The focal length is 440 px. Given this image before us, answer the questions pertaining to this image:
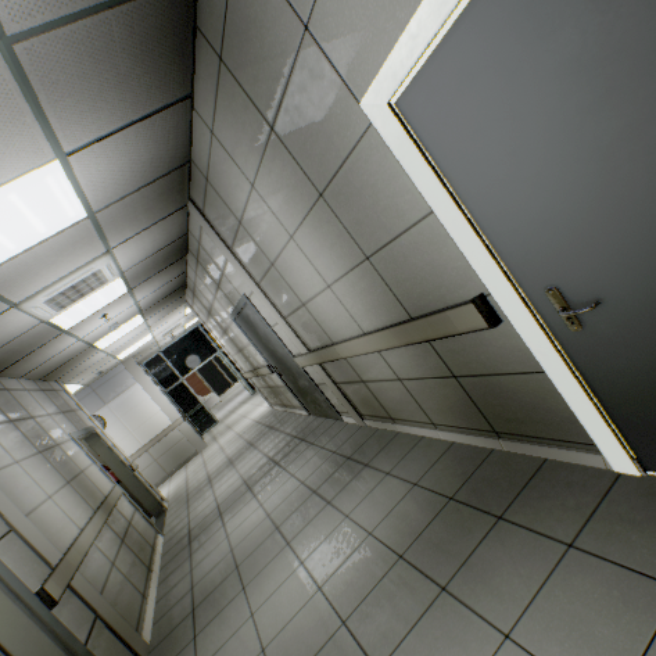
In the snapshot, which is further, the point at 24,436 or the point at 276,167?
the point at 24,436

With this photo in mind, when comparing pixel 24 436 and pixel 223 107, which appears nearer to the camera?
pixel 223 107

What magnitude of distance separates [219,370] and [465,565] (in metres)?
28.3

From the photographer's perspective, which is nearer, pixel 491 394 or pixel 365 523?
pixel 491 394

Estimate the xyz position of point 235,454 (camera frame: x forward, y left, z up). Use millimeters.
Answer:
(9268, 1871, -2609)

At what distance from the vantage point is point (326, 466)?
5.05 metres

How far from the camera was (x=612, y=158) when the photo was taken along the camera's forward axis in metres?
1.28

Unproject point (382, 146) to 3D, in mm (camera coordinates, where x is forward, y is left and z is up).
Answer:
(2084, -262, 850)

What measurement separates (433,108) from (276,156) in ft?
4.81

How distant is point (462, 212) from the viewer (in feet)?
6.26

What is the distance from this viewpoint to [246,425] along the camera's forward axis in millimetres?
11627

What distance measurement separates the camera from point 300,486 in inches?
200

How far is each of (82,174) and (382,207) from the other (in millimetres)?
2255

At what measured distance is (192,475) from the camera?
10564mm

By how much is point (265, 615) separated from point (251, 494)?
9.43ft

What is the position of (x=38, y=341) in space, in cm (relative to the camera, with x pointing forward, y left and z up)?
(606, 372, -19)

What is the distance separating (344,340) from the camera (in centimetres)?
400

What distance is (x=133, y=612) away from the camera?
4457 mm

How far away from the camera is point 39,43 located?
2.15 metres

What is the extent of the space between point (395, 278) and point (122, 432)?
1181 centimetres

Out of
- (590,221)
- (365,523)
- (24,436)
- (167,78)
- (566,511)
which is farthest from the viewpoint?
(24,436)

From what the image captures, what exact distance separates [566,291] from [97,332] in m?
7.66

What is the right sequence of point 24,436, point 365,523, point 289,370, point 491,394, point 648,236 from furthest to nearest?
point 289,370 > point 24,436 > point 365,523 > point 491,394 > point 648,236
